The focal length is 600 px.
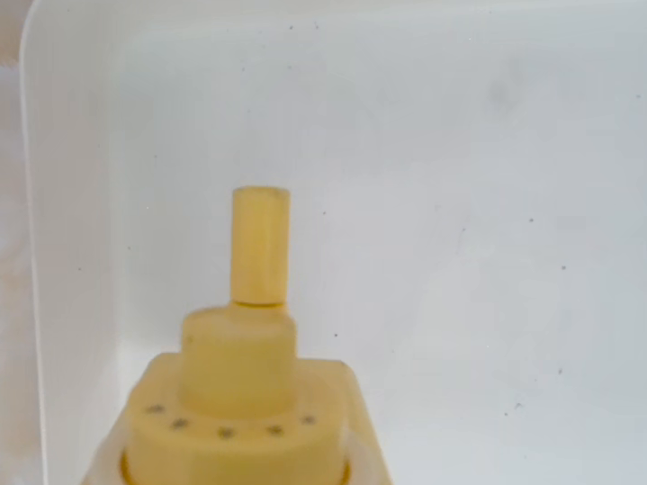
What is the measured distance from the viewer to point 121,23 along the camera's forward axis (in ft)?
0.606

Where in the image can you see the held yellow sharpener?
[223,468]

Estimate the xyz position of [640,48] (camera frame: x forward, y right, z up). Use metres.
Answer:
(0.188, 0.084, 0.048)

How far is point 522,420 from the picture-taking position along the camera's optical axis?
0.631 feet

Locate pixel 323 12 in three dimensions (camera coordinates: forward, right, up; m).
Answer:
(0.192, -0.002, 0.064)

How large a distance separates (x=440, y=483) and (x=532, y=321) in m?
0.055

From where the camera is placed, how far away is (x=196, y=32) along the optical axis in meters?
0.193

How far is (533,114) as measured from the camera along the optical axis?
18.9cm

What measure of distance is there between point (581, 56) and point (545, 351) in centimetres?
7.9

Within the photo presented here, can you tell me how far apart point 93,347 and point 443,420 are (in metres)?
0.113

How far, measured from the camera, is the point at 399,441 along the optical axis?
0.195 metres

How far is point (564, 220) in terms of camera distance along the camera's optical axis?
190 mm

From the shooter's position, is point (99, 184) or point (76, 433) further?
point (99, 184)

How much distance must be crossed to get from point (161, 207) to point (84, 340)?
0.156 ft

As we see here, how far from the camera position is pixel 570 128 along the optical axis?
0.189m

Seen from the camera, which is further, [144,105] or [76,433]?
[144,105]

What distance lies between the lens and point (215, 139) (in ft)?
0.636
